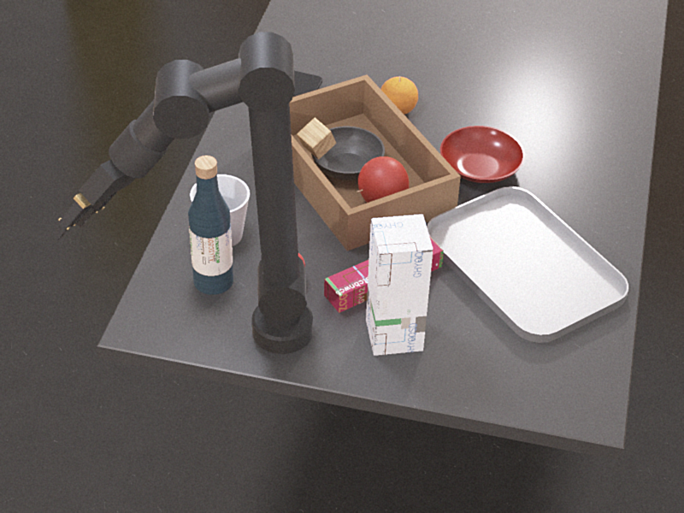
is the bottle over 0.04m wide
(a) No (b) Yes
(b) Yes

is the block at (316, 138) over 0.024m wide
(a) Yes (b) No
(a) Yes

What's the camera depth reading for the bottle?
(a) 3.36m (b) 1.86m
(b) 1.86m

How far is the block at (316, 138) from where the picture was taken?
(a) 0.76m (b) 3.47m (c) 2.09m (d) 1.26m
(c) 2.09m

